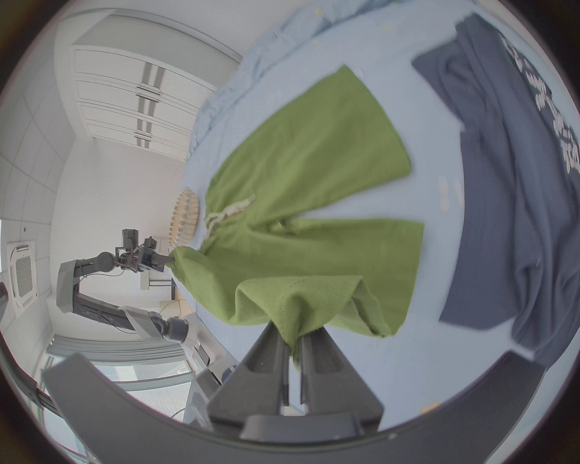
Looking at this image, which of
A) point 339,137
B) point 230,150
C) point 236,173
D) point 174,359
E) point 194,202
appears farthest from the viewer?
point 174,359

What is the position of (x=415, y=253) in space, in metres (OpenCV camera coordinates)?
(0.118, 0.019, 0.122)

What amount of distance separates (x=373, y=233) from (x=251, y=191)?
0.799ft

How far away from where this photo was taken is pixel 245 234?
28.0 centimetres

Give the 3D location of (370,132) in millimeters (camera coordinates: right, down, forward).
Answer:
(103, -127, 163)

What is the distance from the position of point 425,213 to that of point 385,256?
60 mm

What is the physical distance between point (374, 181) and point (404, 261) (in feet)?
0.29

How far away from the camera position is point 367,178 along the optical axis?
0.526 feet

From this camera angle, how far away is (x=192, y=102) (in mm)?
1016

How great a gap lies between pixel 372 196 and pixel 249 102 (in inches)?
21.91

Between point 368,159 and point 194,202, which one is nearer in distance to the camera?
point 368,159

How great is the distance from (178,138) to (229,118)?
160.5 centimetres

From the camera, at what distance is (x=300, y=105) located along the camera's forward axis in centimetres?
25.6

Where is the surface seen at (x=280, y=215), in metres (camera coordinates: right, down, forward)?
(-0.013, -0.025, 0.231)

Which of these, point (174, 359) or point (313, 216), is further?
point (174, 359)

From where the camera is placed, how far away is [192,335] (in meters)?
0.42

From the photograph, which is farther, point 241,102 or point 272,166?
point 241,102

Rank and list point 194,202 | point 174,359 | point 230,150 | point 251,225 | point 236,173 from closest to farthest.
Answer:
point 251,225
point 236,173
point 230,150
point 194,202
point 174,359

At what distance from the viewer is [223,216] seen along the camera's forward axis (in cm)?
36.6

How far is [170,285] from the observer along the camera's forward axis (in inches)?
110.16

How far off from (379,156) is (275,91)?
0.38 m

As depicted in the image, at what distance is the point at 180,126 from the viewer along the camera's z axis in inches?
50.99

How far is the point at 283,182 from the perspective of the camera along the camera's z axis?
0.23 meters
